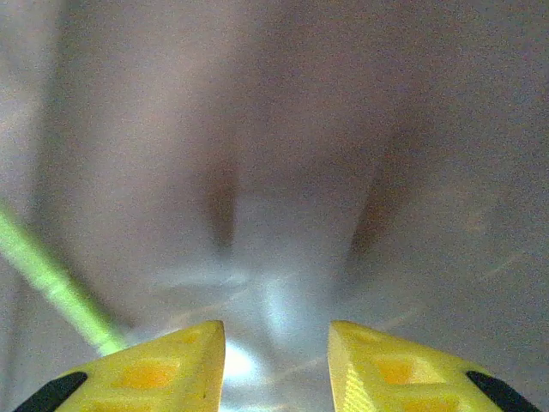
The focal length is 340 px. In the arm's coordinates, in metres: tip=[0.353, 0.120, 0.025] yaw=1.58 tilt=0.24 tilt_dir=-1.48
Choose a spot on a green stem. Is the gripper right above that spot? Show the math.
Green stem: at (51, 279)
Spot straight below the gripper: (287, 302)
Gap right in the picture ≈ -0.088 m
Gap up in the picture ≈ -0.005 m (as if seen from straight overhead; perspective puts the point's pixel above the landing spot)
Picture right, in the arm's axes = (cos(yaw), sin(yaw)) = (cos(1.58), sin(1.58)) = (-0.009, 1.000)
Picture up, in the arm's axes = (-sin(yaw), cos(yaw)) = (-1.000, -0.009)
Move = gap right · picture right + gap up · picture up = -0.088 · (-0.009, 1.000) + (-0.005) · (-1.000, -0.009) = (0.006, -0.088) m
Target = tip + move = (0.353, 0.120) + (0.006, -0.088) = (0.359, 0.032) m
Length of the move = √(0.006² + (-0.088)²) = 0.088 m
Lined up (within 0.02 m)? 0.088 ≥ 0.02, so no
